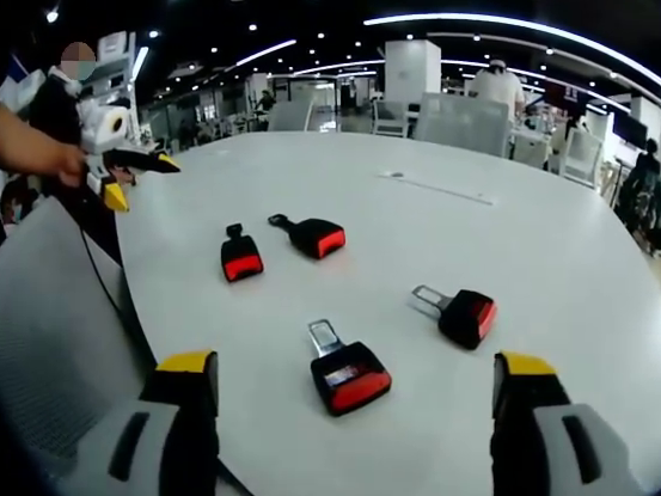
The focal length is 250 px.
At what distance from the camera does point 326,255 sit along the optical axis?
0.329 metres

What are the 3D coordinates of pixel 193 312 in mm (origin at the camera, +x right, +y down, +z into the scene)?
(-156, 73, 250)

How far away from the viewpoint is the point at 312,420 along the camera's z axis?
154mm

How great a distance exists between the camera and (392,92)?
14.593ft

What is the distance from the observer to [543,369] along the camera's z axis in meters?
0.054

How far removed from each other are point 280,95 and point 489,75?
223.39 inches

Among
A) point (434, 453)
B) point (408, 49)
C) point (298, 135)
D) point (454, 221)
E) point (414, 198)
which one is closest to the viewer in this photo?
point (434, 453)

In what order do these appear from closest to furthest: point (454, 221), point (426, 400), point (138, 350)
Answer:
point (426, 400), point (138, 350), point (454, 221)

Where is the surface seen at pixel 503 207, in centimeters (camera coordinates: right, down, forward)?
(36.3, -8.6, 43.8)

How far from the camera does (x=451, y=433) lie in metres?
0.131

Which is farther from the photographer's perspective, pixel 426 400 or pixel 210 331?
pixel 210 331

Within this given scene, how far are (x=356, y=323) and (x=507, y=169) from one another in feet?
2.770

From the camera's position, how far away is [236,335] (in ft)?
0.738

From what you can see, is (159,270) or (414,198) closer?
(159,270)

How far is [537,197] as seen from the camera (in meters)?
0.494

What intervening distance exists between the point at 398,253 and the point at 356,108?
638.2 cm

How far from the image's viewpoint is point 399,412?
0.503ft

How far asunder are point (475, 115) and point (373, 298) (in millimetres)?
1094

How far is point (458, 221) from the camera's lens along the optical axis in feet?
1.279

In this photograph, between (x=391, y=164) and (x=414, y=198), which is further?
(x=391, y=164)

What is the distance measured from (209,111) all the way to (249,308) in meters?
7.488

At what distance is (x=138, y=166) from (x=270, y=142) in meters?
0.957

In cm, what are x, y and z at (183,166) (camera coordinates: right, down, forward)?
(-66.7, -36.2, 96.2)
